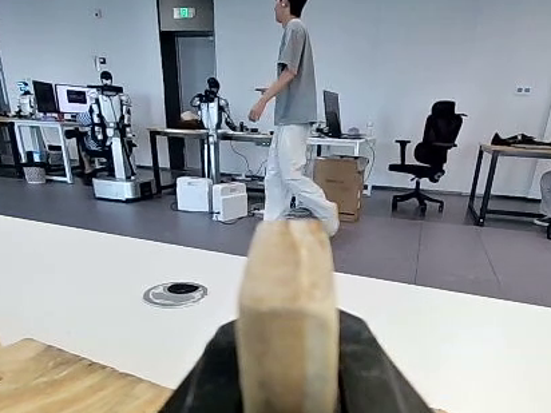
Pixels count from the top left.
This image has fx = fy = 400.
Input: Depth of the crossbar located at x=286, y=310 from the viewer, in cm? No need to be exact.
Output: Depth: 5 centimetres.
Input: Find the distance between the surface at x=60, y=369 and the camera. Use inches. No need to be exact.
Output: I'd estimate 8 inches.
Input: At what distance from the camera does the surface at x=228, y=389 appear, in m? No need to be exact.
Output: Roughly 0.06 metres.
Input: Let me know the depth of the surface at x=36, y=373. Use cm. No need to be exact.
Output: It's 20 centimetres away.
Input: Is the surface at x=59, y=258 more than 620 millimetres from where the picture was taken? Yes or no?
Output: No.
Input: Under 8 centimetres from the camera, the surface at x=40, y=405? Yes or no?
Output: No.
